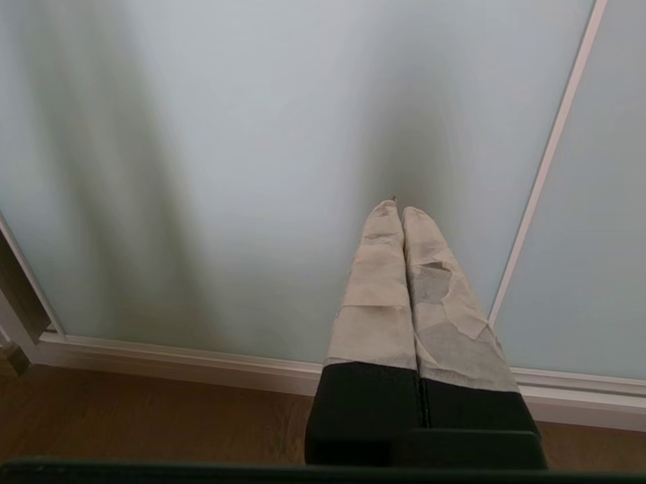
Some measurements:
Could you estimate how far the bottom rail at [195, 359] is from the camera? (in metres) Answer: 0.900 metres from the camera.
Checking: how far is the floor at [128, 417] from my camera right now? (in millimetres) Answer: Around 868 millimetres.
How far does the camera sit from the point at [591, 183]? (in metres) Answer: Roughly 0.540 metres.
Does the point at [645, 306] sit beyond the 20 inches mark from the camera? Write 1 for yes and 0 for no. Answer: 1
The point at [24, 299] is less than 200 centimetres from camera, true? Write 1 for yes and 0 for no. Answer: 1
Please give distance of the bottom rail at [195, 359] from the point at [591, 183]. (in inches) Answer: Close to 30.6 inches.
